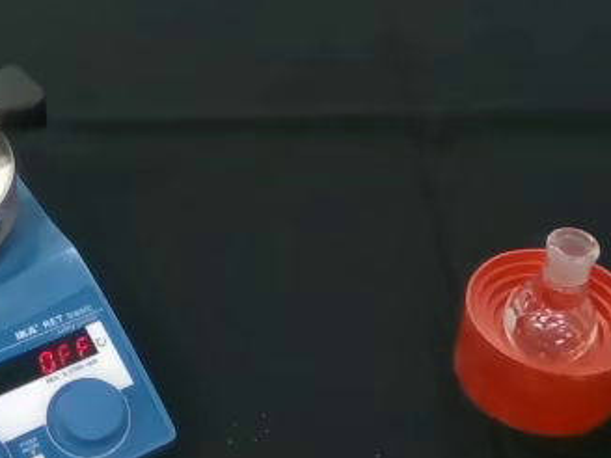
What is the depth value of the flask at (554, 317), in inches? 24.3 inches
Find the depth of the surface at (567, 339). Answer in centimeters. 61.8 centimeters
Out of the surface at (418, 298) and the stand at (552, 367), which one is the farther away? the surface at (418, 298)
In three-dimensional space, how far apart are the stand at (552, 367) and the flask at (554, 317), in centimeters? 2.9 centimeters
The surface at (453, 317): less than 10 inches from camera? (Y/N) N
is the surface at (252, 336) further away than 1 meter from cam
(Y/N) N
